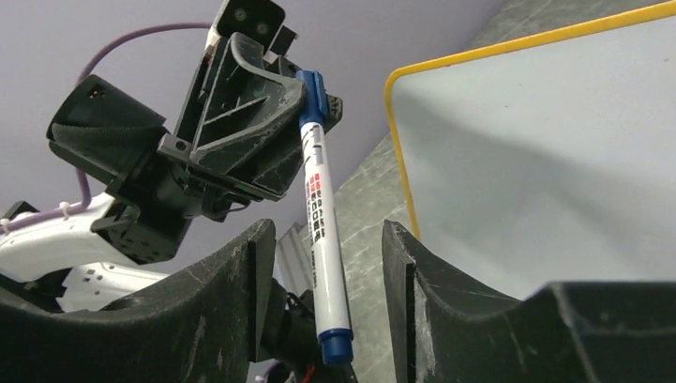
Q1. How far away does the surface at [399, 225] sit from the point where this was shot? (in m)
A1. 0.139

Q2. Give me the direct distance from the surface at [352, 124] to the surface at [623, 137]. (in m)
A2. 0.602

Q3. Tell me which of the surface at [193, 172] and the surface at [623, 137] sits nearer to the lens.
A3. surface at [623, 137]

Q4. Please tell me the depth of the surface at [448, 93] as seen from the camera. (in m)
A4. 0.263

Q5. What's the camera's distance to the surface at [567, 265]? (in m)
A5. 0.231

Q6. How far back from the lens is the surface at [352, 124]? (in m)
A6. 0.769

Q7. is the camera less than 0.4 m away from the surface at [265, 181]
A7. yes

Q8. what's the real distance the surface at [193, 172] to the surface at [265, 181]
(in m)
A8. 0.042

